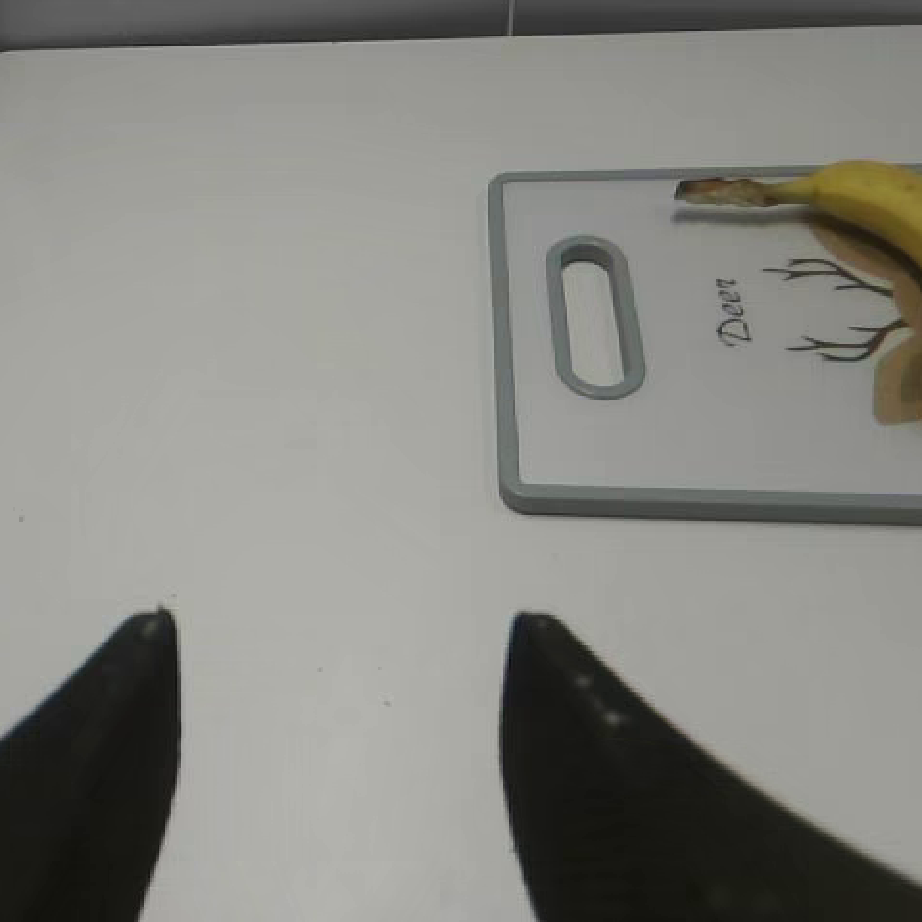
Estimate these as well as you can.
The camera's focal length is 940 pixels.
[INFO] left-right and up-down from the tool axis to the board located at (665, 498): 137 millimeters right / 89 millimeters down.
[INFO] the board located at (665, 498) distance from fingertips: 302 millimeters.
